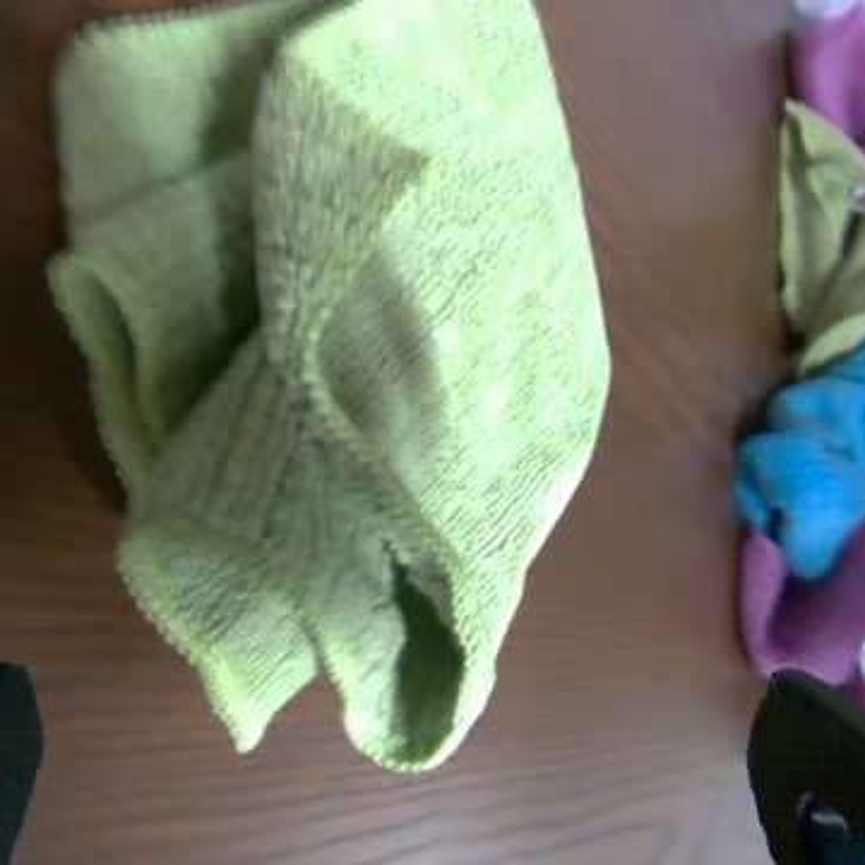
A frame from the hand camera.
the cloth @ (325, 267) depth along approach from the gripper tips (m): 0.034
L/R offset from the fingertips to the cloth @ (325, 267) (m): 0.008 left
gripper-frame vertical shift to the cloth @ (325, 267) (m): 0.046 up
